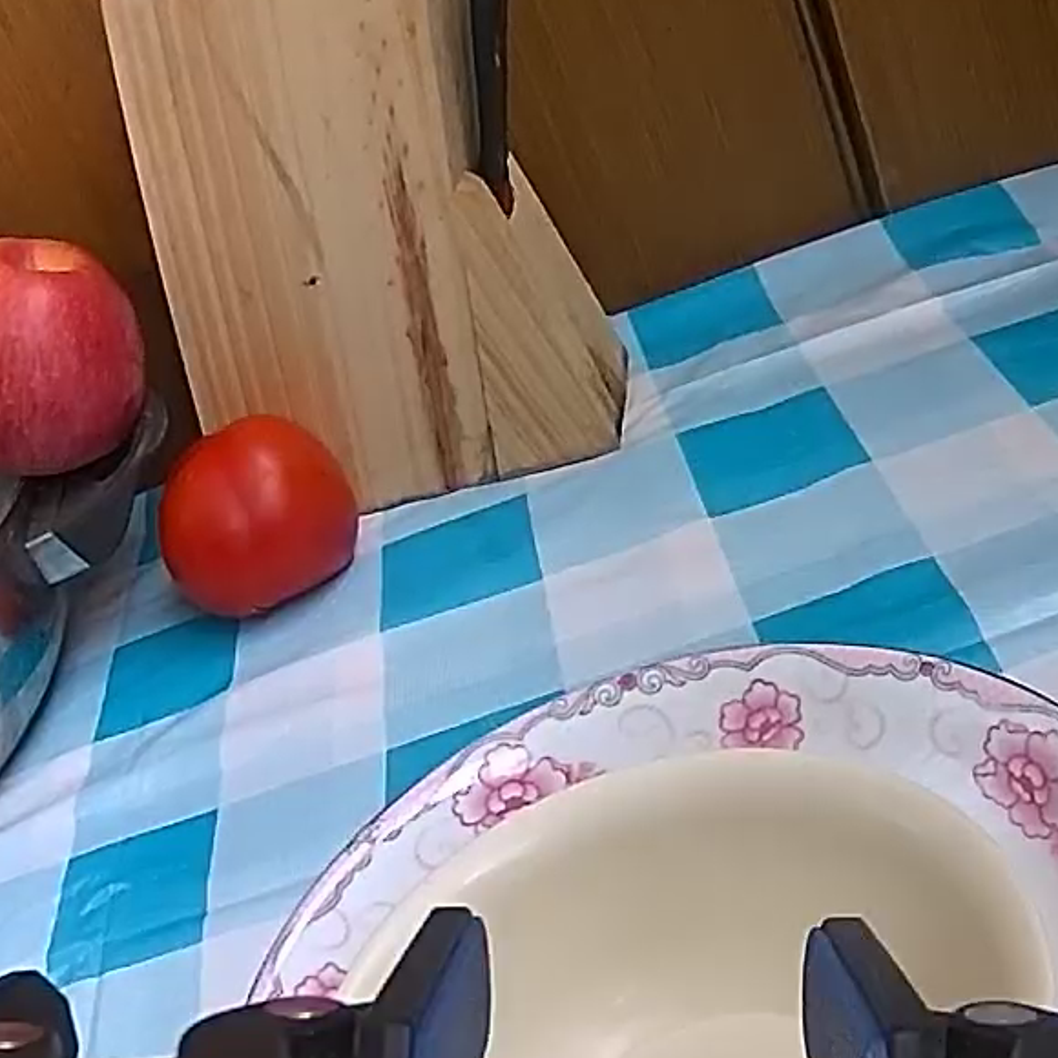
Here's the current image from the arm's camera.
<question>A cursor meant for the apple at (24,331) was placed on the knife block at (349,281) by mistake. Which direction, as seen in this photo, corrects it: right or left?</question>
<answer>left</answer>
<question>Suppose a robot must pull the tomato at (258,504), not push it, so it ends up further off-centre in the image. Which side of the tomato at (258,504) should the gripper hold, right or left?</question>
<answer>left</answer>
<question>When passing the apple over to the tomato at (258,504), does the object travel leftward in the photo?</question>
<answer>no</answer>
